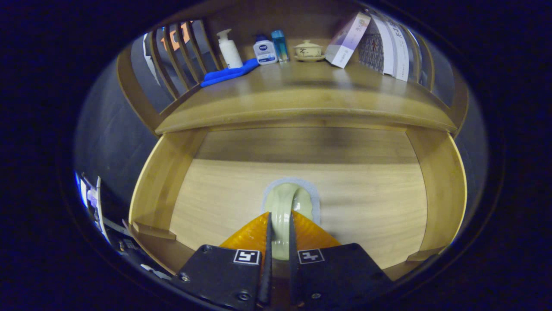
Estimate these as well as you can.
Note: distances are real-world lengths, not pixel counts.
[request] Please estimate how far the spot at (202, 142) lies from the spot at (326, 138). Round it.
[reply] About 0.27m apart.
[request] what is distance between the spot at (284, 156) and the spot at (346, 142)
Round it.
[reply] Best guess: 0.11m.
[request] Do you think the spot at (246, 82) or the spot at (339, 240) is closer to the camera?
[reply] The spot at (339, 240) is closest.
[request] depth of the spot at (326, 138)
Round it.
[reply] I'd estimate 0.24m.
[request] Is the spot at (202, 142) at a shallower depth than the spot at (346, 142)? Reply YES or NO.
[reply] NO
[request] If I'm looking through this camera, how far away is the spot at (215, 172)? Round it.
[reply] Looks like 0.23m.
